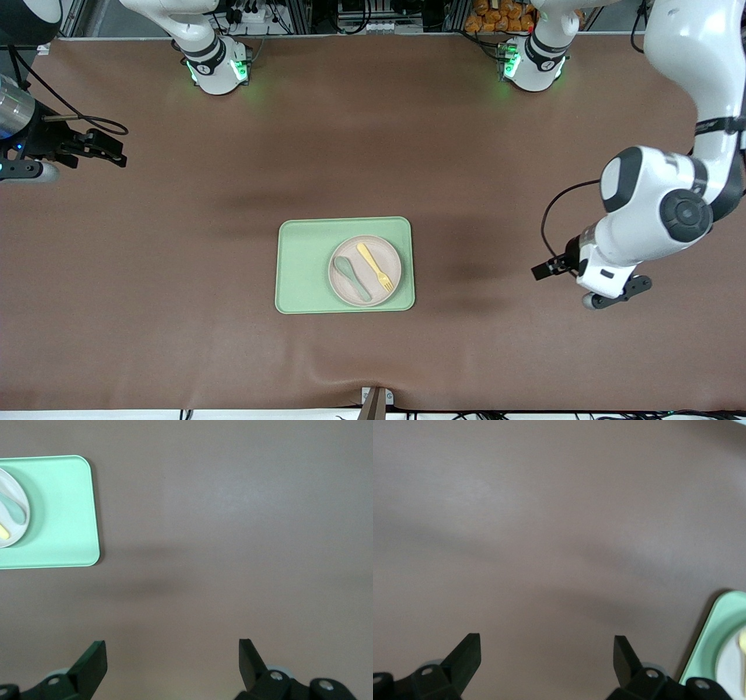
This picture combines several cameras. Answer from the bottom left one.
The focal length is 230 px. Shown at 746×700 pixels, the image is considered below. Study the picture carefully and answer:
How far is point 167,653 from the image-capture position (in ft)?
2.028

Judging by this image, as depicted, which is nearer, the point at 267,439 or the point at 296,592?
the point at 267,439

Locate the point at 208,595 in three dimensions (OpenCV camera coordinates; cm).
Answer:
(5.1, 8.9, 58.4)

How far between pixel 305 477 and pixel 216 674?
557 mm

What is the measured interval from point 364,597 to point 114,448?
719mm

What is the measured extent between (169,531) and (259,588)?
0.271 meters

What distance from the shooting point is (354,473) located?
1.703 ft

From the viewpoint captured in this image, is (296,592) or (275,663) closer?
(296,592)

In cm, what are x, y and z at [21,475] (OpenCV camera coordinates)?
(-40.3, -20.7, 54.0)

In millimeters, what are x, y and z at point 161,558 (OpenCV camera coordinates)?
(-66, -8, 570)

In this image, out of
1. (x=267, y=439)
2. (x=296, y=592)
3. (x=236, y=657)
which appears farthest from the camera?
(x=236, y=657)

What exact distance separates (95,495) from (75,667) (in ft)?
1.674

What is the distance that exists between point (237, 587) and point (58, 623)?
49.3cm

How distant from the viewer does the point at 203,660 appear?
2.030 feet

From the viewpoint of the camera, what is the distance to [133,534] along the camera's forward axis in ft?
1.843

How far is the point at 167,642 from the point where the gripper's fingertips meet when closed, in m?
0.478

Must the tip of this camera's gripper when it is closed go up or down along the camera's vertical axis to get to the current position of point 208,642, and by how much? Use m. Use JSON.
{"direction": "down", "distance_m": 0.161}

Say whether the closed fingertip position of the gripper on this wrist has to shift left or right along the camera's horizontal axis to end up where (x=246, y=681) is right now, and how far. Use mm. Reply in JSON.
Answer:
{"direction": "right", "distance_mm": 45}

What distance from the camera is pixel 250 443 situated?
51.5 centimetres

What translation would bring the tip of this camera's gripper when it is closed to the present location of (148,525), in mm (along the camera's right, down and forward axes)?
(-87, -148, 392)

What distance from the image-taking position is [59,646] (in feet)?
2.047

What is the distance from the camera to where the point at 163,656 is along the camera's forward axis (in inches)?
24.40

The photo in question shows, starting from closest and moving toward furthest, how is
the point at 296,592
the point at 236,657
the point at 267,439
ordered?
the point at 267,439
the point at 296,592
the point at 236,657

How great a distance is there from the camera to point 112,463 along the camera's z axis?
0.532 meters

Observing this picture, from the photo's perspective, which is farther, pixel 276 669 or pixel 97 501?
pixel 276 669

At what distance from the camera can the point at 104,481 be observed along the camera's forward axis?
540 millimetres

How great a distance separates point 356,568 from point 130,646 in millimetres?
623
